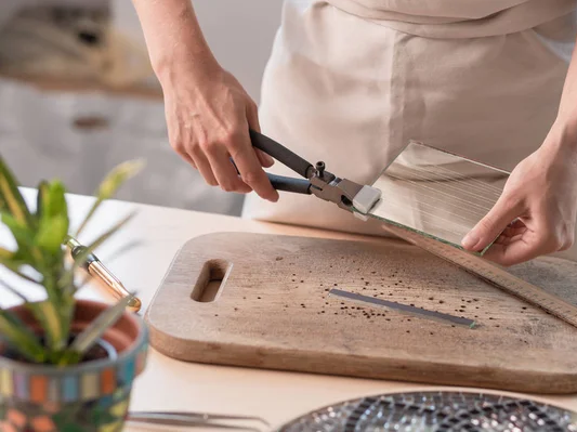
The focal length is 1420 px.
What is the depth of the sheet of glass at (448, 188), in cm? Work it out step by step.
Endpoints: (381, 173), (489, 211)
Actual size ~ 9.9 cm
Size in the image = sqrt((489 - 381)**2 + (211 - 173)**2) = 114 px
Depth = focal length * actual size / size in the image = 1420 * 9.9 / 114 = 123.3 cm
